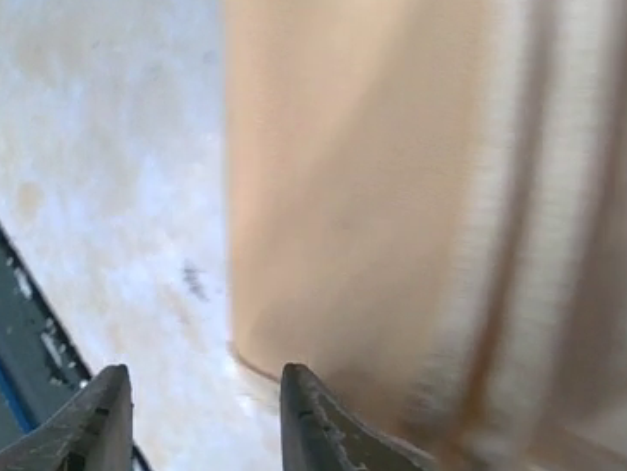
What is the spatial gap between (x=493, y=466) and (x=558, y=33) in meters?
0.075

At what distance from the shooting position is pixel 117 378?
0.432 ft

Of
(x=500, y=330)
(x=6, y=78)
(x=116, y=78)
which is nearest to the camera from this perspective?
(x=500, y=330)

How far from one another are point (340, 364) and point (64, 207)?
0.129 m

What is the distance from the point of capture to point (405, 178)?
14.1 cm

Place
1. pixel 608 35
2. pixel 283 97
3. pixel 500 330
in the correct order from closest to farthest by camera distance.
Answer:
1. pixel 608 35
2. pixel 500 330
3. pixel 283 97

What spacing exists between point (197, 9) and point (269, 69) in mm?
30

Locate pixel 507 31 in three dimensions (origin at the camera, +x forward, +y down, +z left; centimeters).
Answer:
(12.1, -3.1, -3.0)

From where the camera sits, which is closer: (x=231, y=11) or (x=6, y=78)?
(x=231, y=11)

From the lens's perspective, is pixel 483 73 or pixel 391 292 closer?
pixel 483 73

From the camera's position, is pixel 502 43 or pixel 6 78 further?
pixel 6 78

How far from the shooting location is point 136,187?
0.691ft

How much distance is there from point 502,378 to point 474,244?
0.025m

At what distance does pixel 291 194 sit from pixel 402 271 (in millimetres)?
32

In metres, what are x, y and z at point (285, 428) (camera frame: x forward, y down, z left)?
(0.140, 0.037, 0.006)

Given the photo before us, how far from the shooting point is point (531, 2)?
11.9 centimetres

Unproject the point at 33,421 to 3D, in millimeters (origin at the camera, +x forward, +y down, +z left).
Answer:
(304, 80, 120)

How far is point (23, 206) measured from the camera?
270 mm

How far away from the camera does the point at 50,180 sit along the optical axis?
0.818 ft

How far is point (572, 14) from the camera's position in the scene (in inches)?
4.53

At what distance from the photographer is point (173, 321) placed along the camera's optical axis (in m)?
0.213

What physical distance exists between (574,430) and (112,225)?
0.147 m

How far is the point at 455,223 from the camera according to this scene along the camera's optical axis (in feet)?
0.440
